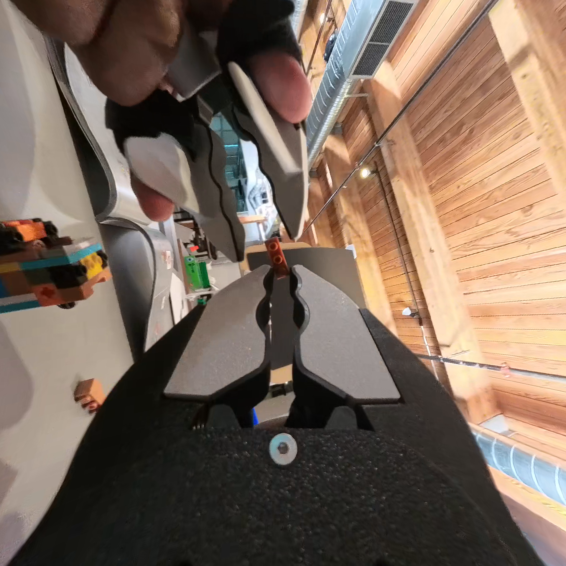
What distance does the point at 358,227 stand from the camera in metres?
3.932

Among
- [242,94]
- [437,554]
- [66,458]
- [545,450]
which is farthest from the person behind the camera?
[545,450]

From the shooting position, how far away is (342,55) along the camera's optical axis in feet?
8.116

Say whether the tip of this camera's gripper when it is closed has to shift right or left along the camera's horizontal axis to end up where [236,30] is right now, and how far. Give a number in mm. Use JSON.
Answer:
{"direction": "left", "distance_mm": 18}

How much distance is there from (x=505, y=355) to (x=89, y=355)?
3.228 metres

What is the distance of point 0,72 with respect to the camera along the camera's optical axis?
0.410 feet

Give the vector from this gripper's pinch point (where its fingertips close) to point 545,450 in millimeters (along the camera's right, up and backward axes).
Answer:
(2373, -1524, -1999)

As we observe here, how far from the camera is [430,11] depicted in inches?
94.42

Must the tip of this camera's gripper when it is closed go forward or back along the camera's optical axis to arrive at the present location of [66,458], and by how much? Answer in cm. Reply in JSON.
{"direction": "back", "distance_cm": 2.4}

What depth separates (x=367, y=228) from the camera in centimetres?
396.1

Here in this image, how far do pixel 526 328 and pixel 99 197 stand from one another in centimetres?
304.8

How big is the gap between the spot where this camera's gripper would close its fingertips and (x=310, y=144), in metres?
4.109

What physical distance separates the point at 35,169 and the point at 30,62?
0.080 m

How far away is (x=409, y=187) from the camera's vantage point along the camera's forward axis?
2.709m

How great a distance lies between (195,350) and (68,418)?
0.112 m

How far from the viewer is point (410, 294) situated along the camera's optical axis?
3374mm

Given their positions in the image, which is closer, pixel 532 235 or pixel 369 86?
pixel 532 235

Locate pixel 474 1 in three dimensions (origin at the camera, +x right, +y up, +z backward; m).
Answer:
(1.638, 2.412, -2.031)

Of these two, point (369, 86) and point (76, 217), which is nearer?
point (76, 217)

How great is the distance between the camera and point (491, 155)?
212.7 centimetres

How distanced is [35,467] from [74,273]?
0.086 metres

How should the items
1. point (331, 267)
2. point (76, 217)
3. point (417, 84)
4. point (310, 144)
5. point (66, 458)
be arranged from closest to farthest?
point (66, 458)
point (76, 217)
point (331, 267)
point (417, 84)
point (310, 144)

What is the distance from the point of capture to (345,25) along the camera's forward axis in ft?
7.738

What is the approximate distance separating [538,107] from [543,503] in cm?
277.8

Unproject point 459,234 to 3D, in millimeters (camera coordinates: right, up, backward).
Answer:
(1889, 519, -2542)

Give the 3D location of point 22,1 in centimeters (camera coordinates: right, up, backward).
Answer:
(-8.3, 9.0, -7.6)
